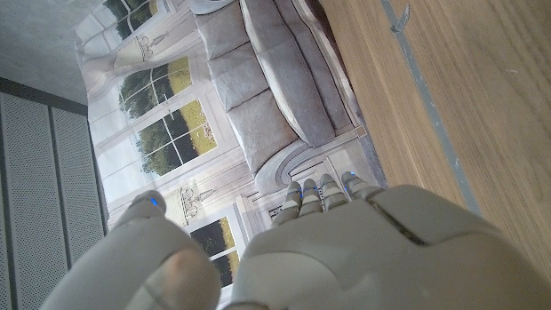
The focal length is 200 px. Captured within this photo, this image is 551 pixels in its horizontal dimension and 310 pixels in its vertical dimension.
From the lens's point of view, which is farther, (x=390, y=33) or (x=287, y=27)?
(x=287, y=27)

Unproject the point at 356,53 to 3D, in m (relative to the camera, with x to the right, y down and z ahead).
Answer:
(0.183, -0.210, 0.455)

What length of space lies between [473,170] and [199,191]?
0.62 metres

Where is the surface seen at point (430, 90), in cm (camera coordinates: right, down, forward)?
(19.5, -7.5, 25.2)

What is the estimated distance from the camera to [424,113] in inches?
10.91

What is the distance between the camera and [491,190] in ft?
0.68

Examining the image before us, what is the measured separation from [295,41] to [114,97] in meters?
0.67

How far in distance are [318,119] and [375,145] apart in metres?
0.16

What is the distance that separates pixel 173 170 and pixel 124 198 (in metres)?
0.19

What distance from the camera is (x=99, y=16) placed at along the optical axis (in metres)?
0.80

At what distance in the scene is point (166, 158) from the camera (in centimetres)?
64.9

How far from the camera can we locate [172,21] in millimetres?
751

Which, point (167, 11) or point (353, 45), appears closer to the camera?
point (353, 45)

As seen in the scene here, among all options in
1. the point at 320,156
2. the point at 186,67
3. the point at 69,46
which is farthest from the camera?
the point at 69,46

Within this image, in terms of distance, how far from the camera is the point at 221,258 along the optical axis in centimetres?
56.5

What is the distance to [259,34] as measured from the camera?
2.111ft

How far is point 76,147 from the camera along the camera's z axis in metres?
1.26

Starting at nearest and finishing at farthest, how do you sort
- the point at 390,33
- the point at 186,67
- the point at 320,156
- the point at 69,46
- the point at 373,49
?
the point at 390,33
the point at 373,49
the point at 320,156
the point at 186,67
the point at 69,46

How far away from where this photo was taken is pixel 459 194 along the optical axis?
0.841 feet

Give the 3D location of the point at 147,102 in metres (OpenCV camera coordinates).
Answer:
(-0.427, -0.160, 0.666)

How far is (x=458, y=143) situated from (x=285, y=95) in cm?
42.9

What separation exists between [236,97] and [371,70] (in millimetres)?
374

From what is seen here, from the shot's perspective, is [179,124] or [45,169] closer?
[179,124]
